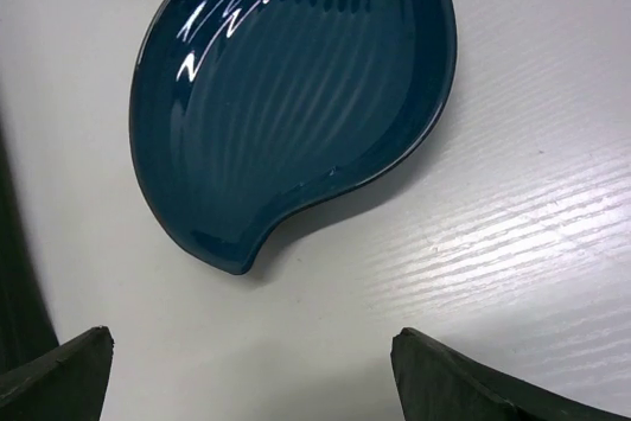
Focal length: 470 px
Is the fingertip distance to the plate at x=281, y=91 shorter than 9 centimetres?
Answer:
nope
